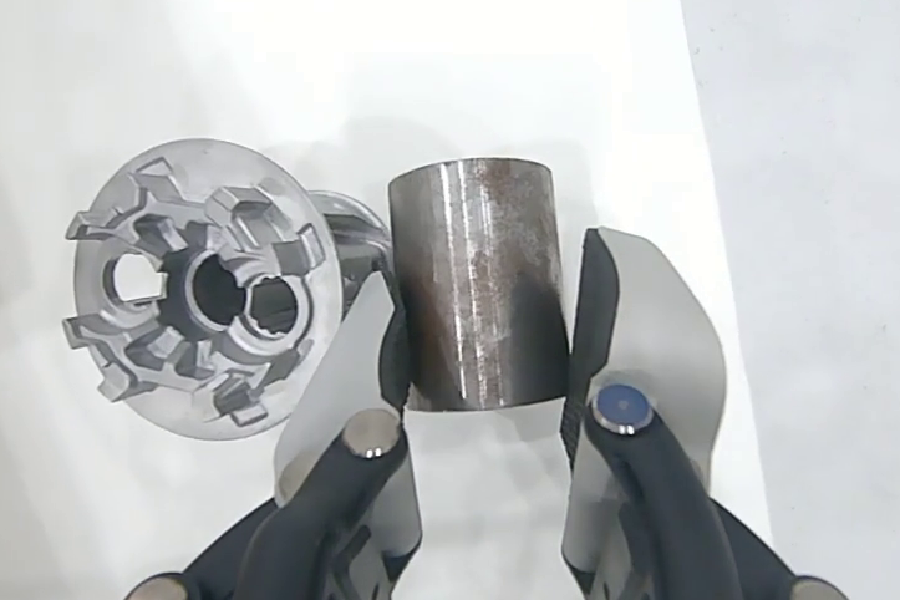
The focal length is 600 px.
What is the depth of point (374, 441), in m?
0.08
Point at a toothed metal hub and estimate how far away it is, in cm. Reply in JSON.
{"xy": [209, 299], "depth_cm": 11.9}
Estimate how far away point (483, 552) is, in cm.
16.8
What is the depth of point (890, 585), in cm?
66.6
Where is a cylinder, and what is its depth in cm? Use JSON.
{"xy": [474, 230], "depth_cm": 10.6}
